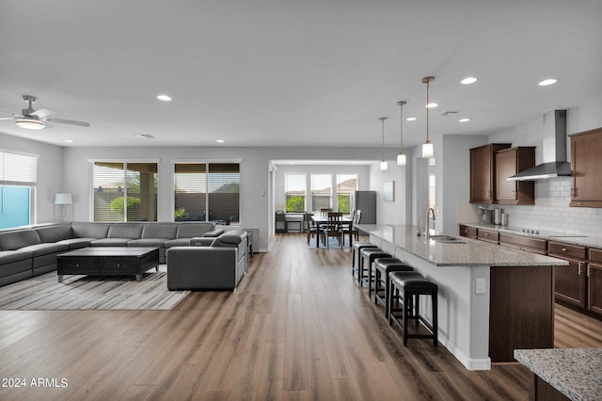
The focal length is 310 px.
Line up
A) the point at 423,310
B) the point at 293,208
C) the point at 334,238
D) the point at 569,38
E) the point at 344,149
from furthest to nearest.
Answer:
1. the point at 293,208
2. the point at 334,238
3. the point at 344,149
4. the point at 423,310
5. the point at 569,38

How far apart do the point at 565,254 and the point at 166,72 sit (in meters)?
5.01

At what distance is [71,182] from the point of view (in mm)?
7715

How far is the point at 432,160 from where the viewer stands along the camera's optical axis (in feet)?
26.8

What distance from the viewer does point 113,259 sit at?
4926 mm

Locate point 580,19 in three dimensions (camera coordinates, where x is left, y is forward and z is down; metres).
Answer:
(-1.95, 2.17, -1.26)

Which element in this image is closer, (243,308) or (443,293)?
(443,293)

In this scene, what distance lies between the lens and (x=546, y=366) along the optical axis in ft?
2.99

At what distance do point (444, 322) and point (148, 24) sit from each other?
11.6ft

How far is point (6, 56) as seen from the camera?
276cm

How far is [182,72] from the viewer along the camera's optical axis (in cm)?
314

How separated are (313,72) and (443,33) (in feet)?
4.00

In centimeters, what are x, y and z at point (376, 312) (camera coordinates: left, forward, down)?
(-91, 373, 135)

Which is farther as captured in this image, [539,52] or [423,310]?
[423,310]

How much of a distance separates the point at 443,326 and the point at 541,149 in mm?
3679

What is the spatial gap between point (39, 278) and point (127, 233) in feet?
6.15

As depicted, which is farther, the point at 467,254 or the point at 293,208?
the point at 293,208

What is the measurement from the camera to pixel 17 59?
2.82 m

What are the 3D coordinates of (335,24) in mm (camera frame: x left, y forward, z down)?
(-248, 2248, -1268)

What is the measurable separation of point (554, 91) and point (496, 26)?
209 cm

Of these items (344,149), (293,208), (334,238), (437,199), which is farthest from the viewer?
(293,208)

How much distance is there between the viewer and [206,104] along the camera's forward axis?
4.19 m

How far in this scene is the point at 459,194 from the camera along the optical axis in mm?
6230
